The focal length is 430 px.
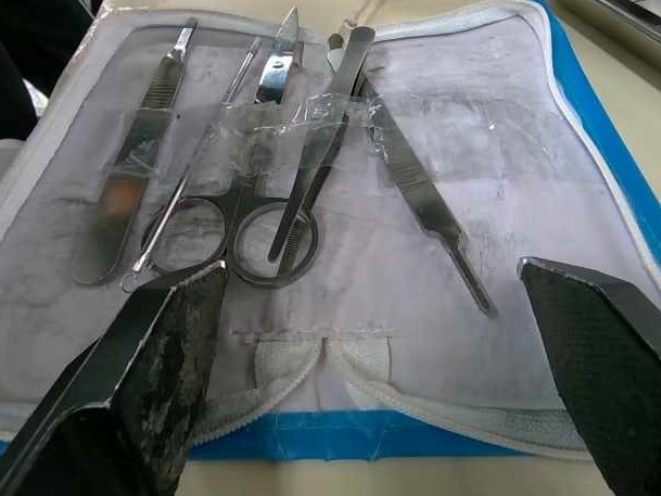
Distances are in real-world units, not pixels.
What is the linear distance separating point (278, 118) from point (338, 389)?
85mm

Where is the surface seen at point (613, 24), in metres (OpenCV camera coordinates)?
(0.117, -0.093, 0.173)

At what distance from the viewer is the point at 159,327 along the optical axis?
6.4 cm

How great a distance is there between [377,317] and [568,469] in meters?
0.04

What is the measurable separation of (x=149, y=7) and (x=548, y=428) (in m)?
0.22

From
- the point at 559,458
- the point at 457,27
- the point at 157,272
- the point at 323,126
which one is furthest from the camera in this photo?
the point at 457,27

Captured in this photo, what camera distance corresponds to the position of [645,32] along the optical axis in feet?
0.54

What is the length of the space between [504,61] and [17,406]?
0.563ft

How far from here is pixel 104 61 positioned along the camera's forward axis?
154mm

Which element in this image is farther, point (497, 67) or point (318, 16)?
point (318, 16)

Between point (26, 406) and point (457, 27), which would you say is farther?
point (457, 27)

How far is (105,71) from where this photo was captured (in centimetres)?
15.0

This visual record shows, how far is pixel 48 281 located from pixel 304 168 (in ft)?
0.23

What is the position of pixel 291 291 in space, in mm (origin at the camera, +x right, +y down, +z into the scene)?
(-9, 10, 101)

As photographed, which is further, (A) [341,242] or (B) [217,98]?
(B) [217,98]

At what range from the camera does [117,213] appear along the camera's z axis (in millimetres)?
114

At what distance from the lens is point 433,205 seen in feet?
0.37

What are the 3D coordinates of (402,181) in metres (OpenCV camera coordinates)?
(0.020, -0.018, 0.118)

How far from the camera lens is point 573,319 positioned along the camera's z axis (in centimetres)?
8.7

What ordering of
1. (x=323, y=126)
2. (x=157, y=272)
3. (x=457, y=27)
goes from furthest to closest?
(x=457, y=27) > (x=323, y=126) > (x=157, y=272)

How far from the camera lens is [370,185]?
11.7 cm

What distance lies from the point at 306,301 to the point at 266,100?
7.3cm

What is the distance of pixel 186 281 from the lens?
7.4 centimetres
